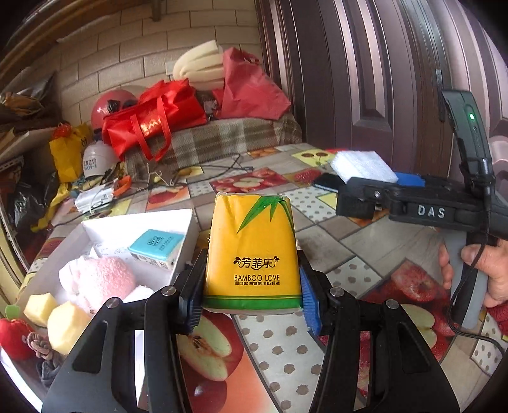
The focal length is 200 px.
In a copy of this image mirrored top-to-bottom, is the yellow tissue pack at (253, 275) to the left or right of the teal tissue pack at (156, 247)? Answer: Right
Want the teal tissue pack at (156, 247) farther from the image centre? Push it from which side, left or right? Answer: Right
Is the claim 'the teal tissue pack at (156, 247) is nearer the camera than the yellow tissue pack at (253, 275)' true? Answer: No
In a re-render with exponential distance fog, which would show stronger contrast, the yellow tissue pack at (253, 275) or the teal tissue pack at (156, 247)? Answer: The yellow tissue pack
